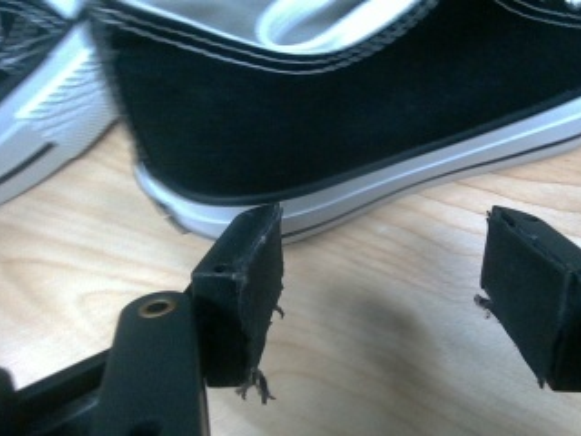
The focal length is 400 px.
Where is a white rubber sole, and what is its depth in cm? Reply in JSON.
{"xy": [49, 120], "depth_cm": 13.6}
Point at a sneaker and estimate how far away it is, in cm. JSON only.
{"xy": [322, 104], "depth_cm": 10.1}
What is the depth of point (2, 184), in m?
0.139
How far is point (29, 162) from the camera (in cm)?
14.0
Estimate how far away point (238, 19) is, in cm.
11.3
